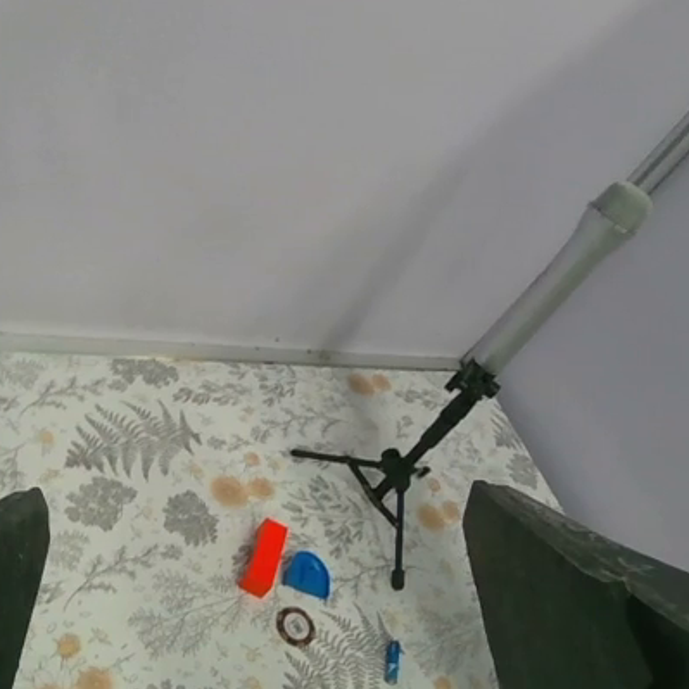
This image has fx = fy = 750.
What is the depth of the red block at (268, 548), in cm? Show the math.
Actual size ~ 7.4 cm
Edge pixels: (253, 593), (277, 524)
Apparent size = sqrt((277 - 253)**2 + (593 - 524)**2) = 73 px
Depth = focal length * actual size / apparent size = 750 * 7.4 / 73 = 76.0 cm
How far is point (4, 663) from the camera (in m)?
0.127
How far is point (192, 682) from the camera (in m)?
0.629
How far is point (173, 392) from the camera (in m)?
0.833
